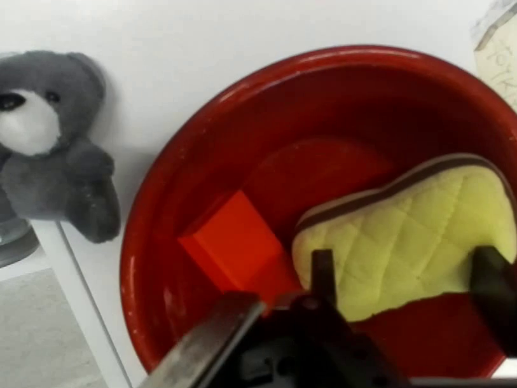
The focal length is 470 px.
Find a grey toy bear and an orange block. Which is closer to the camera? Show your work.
Grey toy bear: pixel (35, 91), depth ≈ 14.6 cm
Orange block: pixel (233, 247), depth ≈ 17.6 cm
Comparison: 14.6 < 17.6
Closer to the camera: grey toy bear
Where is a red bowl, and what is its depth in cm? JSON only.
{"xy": [349, 112], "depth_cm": 18.5}
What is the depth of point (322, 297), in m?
0.126
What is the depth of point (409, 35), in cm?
19.7
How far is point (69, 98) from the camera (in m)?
0.153
